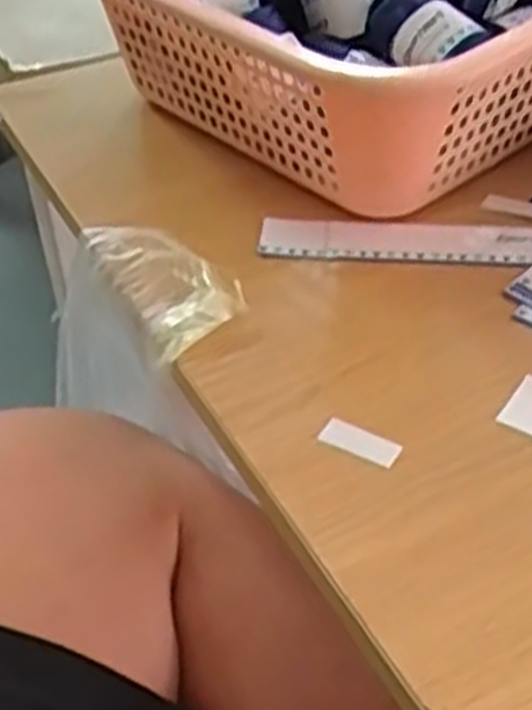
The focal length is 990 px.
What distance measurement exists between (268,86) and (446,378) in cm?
18.7

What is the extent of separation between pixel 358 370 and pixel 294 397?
0.110 ft

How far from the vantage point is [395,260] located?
1.703ft

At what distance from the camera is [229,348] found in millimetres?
469

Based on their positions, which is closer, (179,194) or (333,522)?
(333,522)

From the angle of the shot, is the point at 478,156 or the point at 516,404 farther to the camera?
the point at 478,156

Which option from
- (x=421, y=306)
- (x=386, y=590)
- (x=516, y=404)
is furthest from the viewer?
(x=421, y=306)

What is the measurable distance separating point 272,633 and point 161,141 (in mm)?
321

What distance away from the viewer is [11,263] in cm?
187.9

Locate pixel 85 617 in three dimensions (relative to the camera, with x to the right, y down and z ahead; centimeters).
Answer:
(-8.0, 11.7, 44.5)

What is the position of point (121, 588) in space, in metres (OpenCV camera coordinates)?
(-0.066, 0.107, 0.455)

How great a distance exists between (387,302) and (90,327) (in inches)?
7.58

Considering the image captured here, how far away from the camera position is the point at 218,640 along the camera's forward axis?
1.510 ft

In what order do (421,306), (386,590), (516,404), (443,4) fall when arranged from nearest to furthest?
(386,590)
(516,404)
(421,306)
(443,4)

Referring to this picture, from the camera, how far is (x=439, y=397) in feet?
1.44

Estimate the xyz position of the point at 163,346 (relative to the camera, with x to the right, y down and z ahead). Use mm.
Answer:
(-49, -4, 476)

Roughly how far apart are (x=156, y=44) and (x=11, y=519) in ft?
0.94

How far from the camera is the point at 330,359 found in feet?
1.53

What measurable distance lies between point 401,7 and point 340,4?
7.4 centimetres

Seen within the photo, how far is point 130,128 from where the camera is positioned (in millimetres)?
664

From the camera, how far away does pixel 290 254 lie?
528mm

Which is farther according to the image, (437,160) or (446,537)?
(437,160)

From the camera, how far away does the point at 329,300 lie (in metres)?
0.50
